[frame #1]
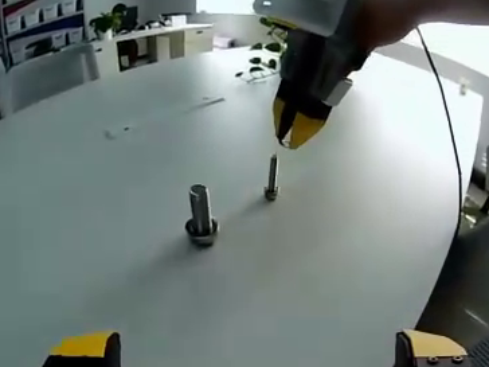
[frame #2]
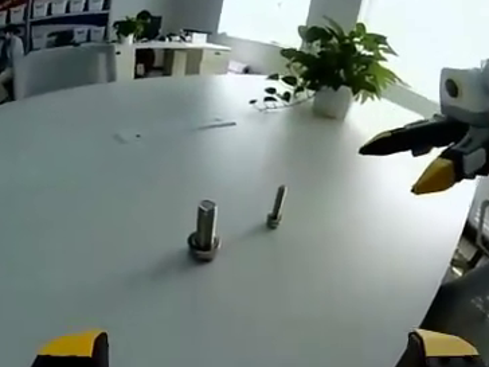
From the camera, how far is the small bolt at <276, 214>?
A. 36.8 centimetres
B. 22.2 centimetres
A.
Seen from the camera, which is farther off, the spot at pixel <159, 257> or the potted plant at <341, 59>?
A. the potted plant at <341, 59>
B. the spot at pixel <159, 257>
A.
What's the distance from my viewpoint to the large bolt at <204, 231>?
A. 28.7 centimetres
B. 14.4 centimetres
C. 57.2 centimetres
A.
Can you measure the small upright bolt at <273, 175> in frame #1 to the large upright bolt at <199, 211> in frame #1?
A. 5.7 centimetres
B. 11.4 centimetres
B.
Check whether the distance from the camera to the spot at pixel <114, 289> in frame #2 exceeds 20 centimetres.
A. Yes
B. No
A.
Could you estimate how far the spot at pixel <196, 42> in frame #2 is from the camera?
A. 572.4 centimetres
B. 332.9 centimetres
B.
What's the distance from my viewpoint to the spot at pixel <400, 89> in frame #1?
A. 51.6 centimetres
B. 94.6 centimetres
B.
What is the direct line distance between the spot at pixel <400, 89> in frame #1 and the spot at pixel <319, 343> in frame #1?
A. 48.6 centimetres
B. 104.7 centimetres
B.
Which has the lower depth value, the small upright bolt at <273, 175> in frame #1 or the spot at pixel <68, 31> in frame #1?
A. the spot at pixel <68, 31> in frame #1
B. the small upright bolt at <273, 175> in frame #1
B.
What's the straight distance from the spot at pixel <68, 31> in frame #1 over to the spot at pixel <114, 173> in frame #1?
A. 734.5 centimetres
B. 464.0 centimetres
B.
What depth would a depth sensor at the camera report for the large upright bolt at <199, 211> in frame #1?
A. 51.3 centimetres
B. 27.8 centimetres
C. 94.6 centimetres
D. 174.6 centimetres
B.
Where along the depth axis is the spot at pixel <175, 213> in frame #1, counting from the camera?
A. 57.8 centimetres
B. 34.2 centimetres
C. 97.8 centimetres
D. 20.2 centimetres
B.
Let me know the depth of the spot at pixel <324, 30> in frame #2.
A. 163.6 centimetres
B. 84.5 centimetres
B.
